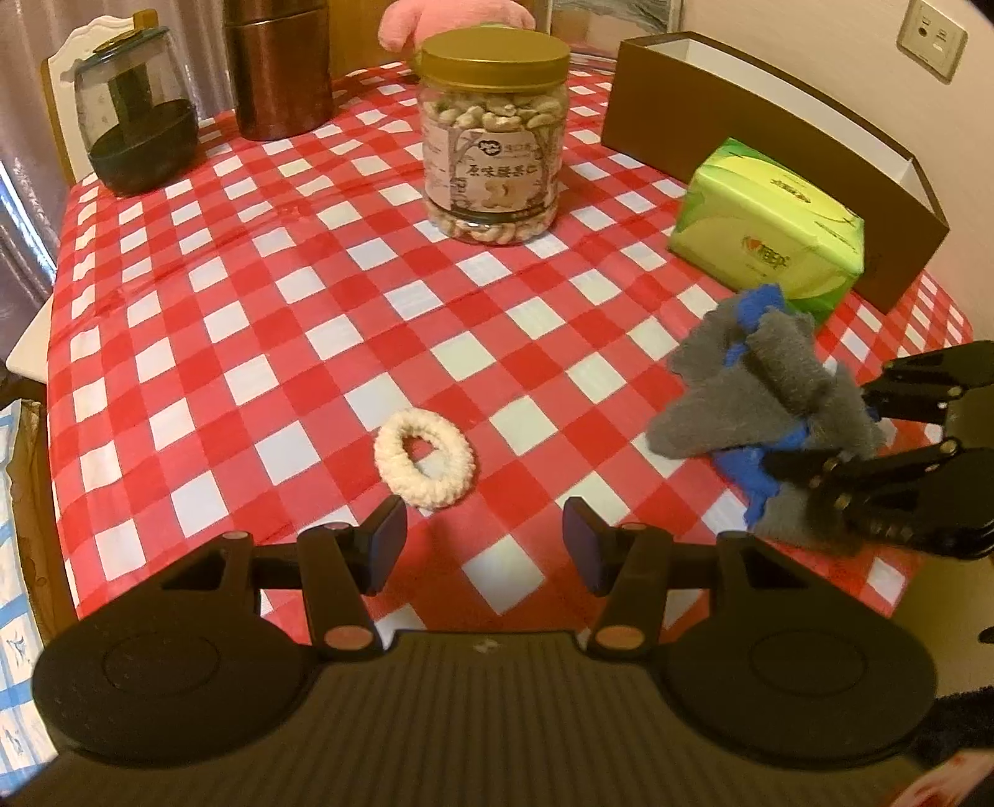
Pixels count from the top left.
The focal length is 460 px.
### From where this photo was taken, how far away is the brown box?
~12.5 inches

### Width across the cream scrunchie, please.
~1.9 inches

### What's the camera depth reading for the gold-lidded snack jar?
~9.0 inches

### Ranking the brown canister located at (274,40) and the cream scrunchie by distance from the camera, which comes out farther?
the brown canister

